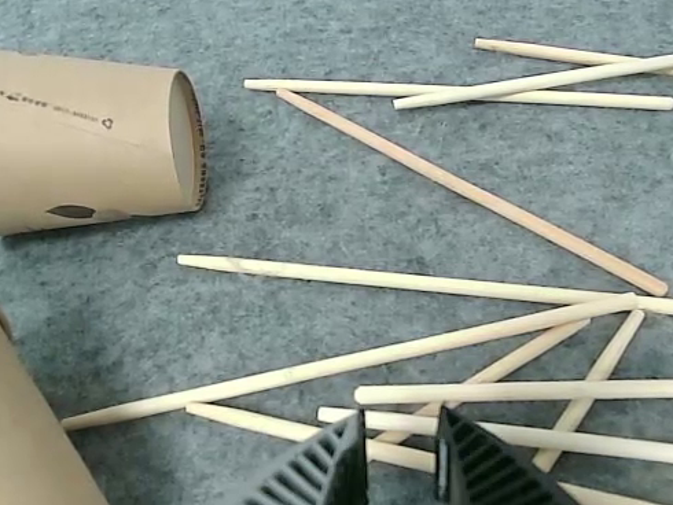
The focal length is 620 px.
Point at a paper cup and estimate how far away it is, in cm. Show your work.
Position in the image: (94, 139)
Endpoints: (96, 61), (96, 222)
Size in pixels = 222 - 61 = 161 px
Real size ≈ 5.5 cm
Distance from the camera = focal length · real size / size in pixels = 620 · 5.5 / 161 = 21.2 cm
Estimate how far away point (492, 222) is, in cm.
23.1
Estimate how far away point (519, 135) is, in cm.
24.9
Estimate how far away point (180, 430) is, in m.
0.200
